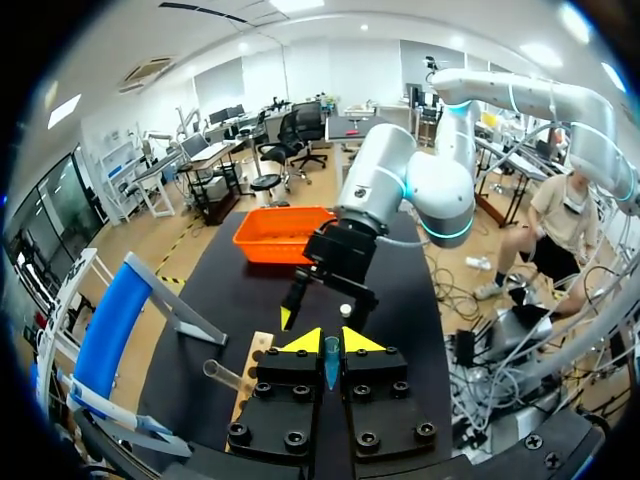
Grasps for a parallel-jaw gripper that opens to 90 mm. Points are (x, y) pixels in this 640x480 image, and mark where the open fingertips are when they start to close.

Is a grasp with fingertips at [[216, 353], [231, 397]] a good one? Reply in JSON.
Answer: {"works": true}

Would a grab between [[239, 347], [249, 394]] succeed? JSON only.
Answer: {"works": false, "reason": "misses"}

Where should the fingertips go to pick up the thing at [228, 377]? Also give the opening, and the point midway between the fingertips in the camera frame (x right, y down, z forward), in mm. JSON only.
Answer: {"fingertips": [[216, 388], [229, 360]], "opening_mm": 41, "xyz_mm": [-128, 147, 197]}

